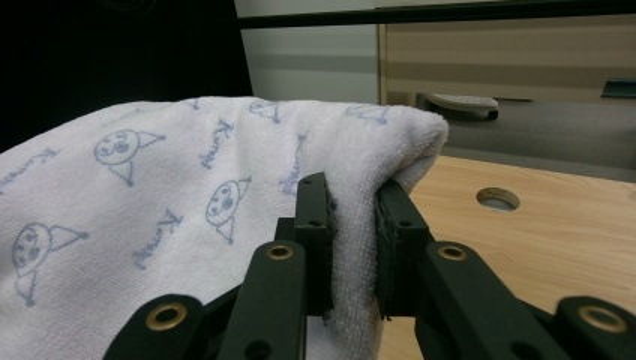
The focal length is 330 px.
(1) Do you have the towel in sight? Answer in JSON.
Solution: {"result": true}
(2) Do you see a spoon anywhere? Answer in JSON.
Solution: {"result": false}
